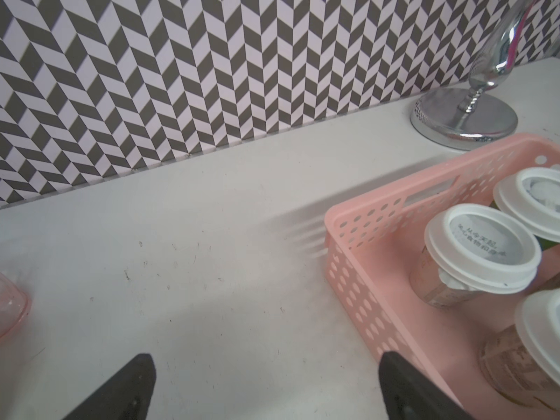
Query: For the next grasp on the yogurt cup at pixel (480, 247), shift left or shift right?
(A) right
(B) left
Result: A
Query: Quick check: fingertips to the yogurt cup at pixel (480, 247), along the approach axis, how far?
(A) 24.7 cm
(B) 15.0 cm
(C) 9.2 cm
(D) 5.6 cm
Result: C
